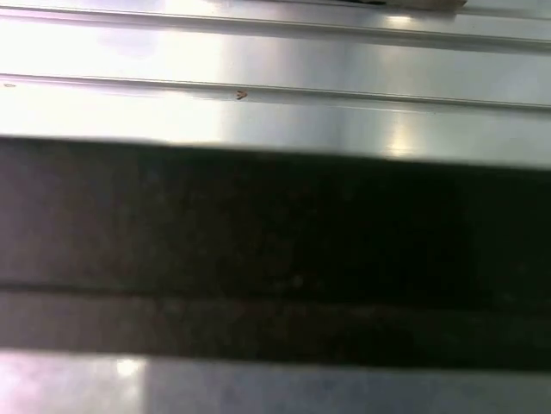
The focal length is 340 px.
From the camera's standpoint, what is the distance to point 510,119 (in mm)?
198

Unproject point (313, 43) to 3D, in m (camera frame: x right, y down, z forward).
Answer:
(0.024, -0.098, 0.199)

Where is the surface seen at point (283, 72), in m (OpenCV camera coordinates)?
(0.006, -0.080, 0.198)

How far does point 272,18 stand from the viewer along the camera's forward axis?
199mm

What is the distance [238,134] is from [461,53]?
5.49 inches

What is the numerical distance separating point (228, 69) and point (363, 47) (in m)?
0.080

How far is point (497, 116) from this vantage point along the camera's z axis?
198mm

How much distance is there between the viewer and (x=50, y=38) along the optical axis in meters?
0.195

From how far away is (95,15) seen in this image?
0.197 m

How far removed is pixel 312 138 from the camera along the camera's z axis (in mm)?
198

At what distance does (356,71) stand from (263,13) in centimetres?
6.5

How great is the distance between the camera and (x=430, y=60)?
0.653ft

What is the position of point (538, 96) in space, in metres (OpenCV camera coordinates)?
(0.156, -0.067, 0.198)

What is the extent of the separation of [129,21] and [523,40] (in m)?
0.233

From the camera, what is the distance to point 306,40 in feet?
0.653

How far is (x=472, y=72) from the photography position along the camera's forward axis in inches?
7.83

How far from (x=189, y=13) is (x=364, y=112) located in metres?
0.117
